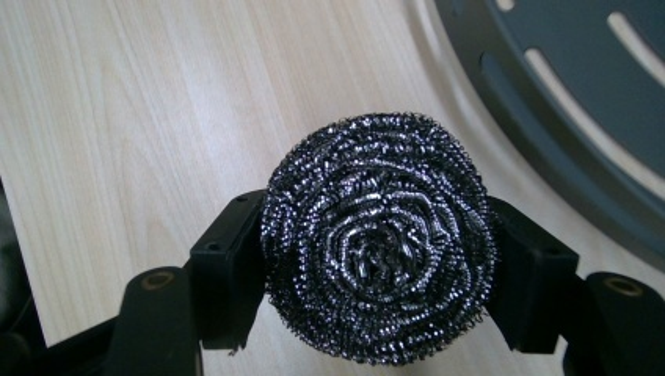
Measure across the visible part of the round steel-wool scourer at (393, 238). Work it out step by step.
Actual span ~ 4.5 cm
Edges: (264, 253), (491, 228)
Span in the image = sqrt((491 - 264)**2 + (253 - 228)**2) = 228 px
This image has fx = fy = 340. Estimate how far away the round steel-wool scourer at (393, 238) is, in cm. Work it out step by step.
Depth = focal length * actual span / span in the image = 340 * 4.5 / 228 = 6.7 cm
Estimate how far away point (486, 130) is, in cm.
15.7
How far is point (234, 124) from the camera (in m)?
0.17
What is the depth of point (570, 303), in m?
0.07
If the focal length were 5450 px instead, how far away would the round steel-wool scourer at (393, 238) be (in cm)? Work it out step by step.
Depth = focal length * actual span / span in the image = 5450 * 4.5 / 228 = 107.6 cm
